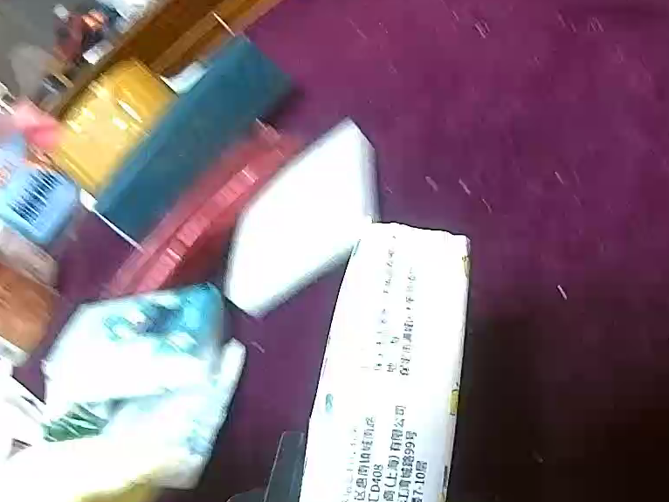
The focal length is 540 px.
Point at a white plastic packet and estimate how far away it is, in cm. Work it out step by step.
Location: (387, 392)
Edge pixels: (309, 425), (451, 443)
Size in the image = √((451 − 309)² + (443 − 425)²) = 143 px
Actual size ≈ 2.5 cm
Depth = focal length × actual size / size in the image = 540 × 2.5 / 143 = 9.4 cm
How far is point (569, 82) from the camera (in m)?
0.198
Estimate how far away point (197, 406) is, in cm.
20.4
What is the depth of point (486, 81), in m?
0.233
